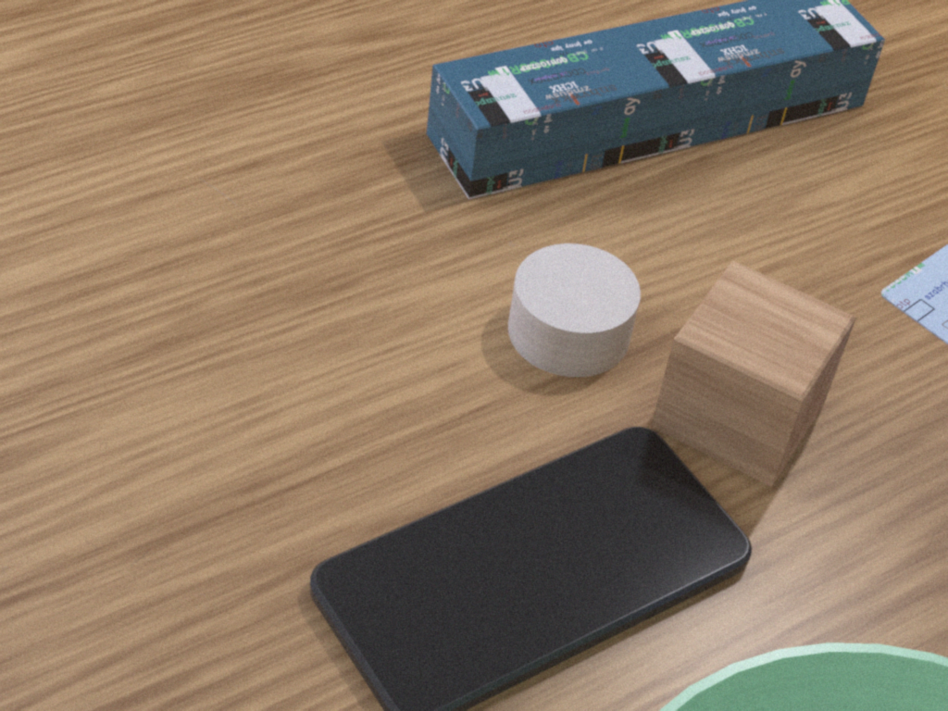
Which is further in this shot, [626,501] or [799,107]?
[799,107]

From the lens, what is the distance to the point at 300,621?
21.46 inches

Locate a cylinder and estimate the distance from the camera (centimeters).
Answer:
(573, 309), 62.1 centimeters

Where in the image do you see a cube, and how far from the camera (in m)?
(751,371), 0.573 m

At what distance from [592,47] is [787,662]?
323 millimetres

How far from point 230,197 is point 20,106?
4.22 inches

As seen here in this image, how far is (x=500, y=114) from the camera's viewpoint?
674 millimetres

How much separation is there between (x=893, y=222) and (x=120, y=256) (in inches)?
12.86

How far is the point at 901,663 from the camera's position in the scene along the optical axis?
48.4 cm

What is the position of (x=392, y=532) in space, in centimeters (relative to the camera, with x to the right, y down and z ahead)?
(-2.8, 6.1, 56.3)

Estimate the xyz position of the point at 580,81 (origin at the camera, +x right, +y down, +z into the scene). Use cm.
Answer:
(4.5, -11.5, 69.4)

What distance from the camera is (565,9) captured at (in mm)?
795

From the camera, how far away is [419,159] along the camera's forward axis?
0.710 meters

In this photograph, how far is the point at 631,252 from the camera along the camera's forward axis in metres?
0.682

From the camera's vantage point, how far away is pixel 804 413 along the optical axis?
1.926 feet

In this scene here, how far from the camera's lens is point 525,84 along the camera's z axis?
0.689 meters

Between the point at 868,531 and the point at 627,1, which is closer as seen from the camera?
the point at 868,531

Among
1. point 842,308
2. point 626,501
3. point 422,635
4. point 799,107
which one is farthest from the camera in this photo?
point 799,107

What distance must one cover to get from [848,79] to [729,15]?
0.062 m
